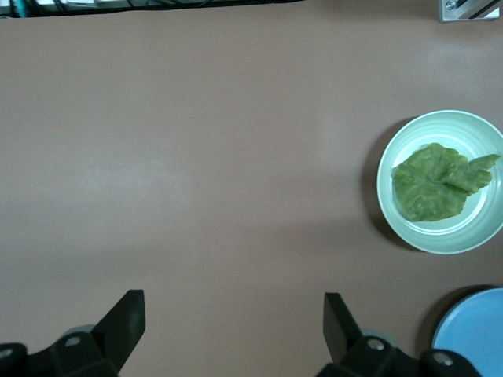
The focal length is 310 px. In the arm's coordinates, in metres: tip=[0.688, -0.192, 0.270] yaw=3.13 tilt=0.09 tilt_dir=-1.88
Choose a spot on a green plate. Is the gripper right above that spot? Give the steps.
Green plate: at (464, 131)
Going straight down, the gripper lands at: (242, 234)
Gap right in the image ~ 0.315 m
Gap up in the image ~ 0.140 m
Image right, in the arm's axes = (cos(yaw), sin(yaw)) = (cos(3.13), sin(3.13)) = (-1.000, 0.012)
Image up, in the arm's axes = (-sin(yaw), cos(yaw)) = (-0.012, -1.000)
Move = gap right * image right + gap up * image up = 0.315 * (-1.000, 0.012) + 0.140 * (-0.012, -1.000) = (-0.317, -0.136) m
Goal = tip + move = (0.688, -0.192) + (-0.317, -0.136) = (0.371, -0.328) m
Length of the move = sqrt((-0.317)**2 + (-0.136)**2) = 0.345 m
Lined up (within 0.02 m)? 0.345 >= 0.02, so no
